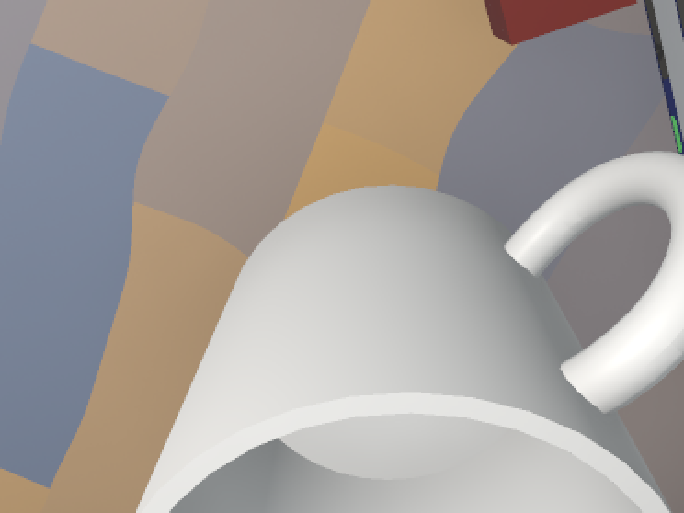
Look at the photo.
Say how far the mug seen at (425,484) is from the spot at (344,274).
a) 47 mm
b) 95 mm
b)
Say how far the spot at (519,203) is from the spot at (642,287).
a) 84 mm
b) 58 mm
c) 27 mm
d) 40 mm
d)
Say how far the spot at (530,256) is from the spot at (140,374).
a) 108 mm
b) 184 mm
a)
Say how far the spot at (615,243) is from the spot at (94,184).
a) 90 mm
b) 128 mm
b)
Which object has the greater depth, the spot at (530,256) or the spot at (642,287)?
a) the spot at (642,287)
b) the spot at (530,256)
a)
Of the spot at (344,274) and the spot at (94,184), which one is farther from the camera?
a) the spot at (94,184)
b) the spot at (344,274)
a)
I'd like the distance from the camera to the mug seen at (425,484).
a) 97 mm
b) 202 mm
b)
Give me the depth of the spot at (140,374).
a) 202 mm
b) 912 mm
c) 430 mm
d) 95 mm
a)
